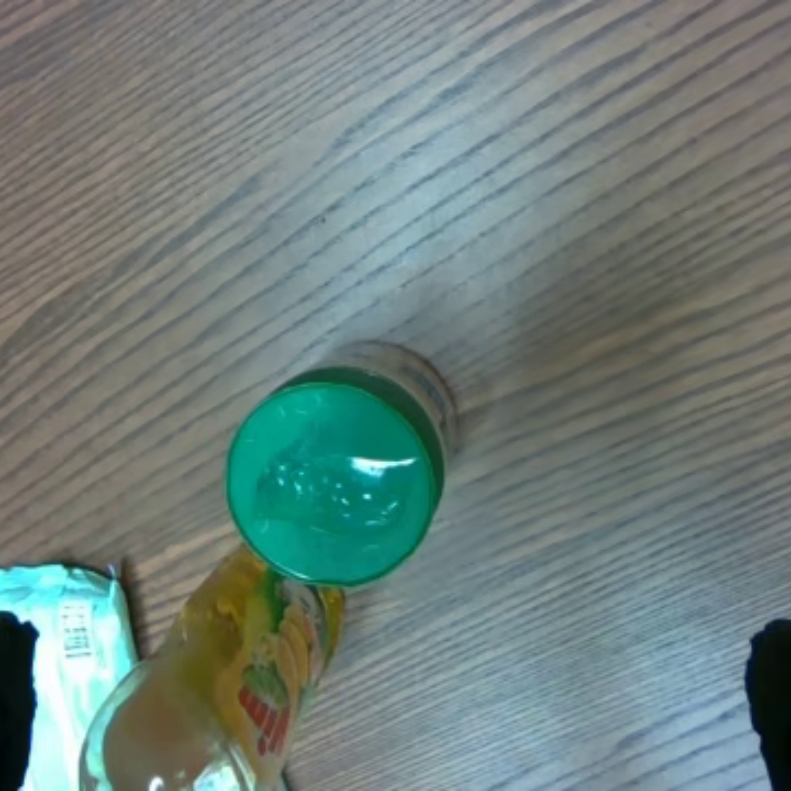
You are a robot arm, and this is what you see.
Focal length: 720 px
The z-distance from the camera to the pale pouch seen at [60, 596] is 31 cm.
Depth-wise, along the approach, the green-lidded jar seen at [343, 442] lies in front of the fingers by 11 cm.
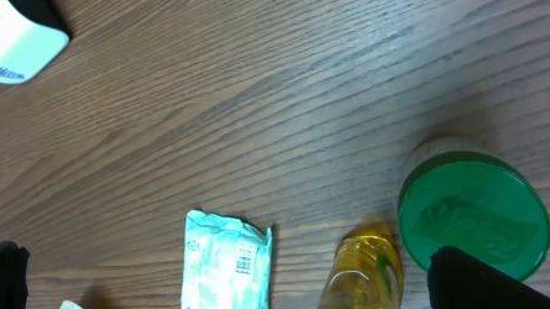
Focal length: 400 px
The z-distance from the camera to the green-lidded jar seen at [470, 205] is 19 cm.
